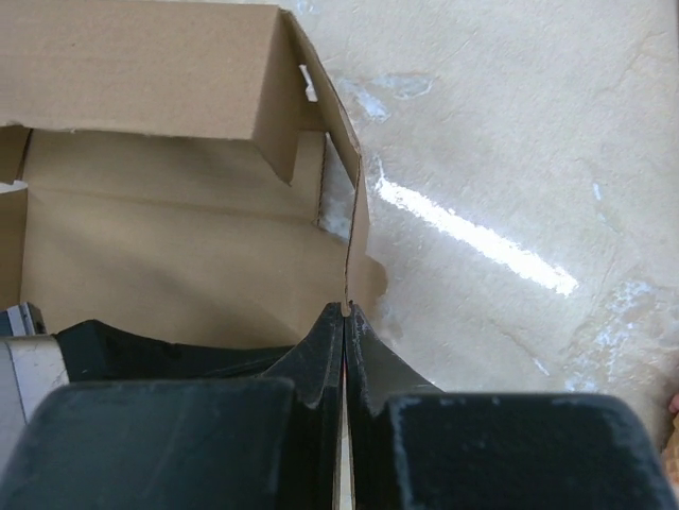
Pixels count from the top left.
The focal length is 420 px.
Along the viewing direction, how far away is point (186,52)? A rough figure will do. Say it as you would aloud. Fourteen centimetres
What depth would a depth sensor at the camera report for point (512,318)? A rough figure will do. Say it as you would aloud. Twenty-three centimetres
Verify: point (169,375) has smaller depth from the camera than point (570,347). Yes
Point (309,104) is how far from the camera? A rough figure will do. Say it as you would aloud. Twenty centimetres
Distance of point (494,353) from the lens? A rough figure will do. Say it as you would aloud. Twenty-three centimetres
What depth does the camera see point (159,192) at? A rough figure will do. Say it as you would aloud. Twenty-four centimetres
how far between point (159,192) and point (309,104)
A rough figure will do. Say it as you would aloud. Ten centimetres
